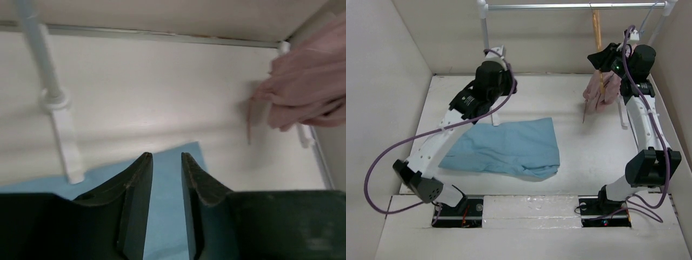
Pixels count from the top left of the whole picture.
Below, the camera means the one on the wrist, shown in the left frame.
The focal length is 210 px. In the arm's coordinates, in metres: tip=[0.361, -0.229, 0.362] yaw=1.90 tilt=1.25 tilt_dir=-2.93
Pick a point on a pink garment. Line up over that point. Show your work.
Pink garment: pixel (308, 92)
Spot straight below the gripper: (121, 191)
Error right in the image ≈ 0.338 m
Error up in the image ≈ 0.184 m
Image right, in the arm's axes = (cos(yaw), sin(yaw)) = (cos(1.90), sin(1.90)) = (-0.323, 0.946)
Image up, in the arm's axes = (-sin(yaw), cos(yaw)) = (-0.946, -0.323)
Move = error right × image right + error up × image up = 0.338 × (-0.323, 0.946) + 0.184 × (-0.946, -0.323) = (-0.283, 0.260) m
Goal = tip + move = (0.361, -0.229) + (-0.283, 0.260) = (0.078, 0.031) m
Length of the move = √((-0.283)² + 0.260²) = 0.384 m
Lined up to begin with (within 0.02 m)? 0.384 ≥ 0.02, so no
